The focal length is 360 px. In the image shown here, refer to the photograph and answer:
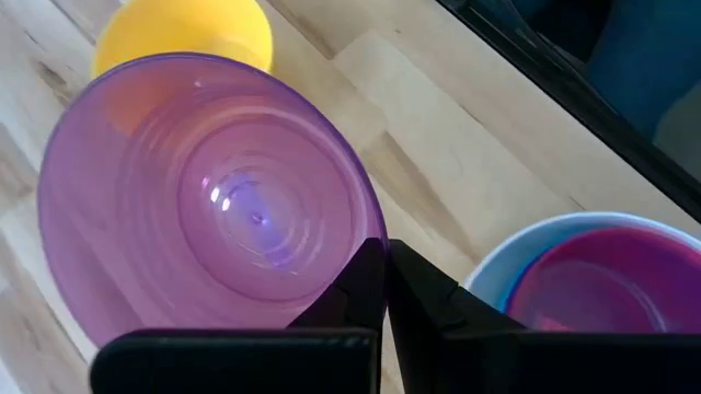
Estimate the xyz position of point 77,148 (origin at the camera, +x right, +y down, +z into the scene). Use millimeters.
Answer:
(-96, -18, 122)

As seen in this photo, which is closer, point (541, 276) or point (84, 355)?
point (541, 276)

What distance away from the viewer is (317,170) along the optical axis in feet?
0.42

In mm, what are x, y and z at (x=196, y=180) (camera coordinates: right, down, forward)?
(-62, -8, 140)

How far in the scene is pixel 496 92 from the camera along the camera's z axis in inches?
10.35

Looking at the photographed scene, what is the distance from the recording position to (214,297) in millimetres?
136

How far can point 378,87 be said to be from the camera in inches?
10.63

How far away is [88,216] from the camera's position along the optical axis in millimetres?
131

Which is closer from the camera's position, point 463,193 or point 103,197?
point 103,197

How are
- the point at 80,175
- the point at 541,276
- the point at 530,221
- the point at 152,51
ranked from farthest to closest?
the point at 152,51 > the point at 530,221 > the point at 541,276 > the point at 80,175

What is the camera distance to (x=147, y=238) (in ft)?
0.46

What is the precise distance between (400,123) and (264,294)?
6.76 inches

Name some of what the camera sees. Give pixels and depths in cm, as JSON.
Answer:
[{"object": "blue bowl", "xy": [515, 275], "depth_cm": 18.7}, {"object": "translucent purple bowl", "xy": [209, 208], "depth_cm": 14.2}]

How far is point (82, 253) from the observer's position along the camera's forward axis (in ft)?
0.43

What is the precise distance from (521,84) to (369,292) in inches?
9.87

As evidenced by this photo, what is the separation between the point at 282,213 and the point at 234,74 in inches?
2.07

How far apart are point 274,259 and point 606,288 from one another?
0.20 m

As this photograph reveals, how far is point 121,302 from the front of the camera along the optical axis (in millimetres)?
135
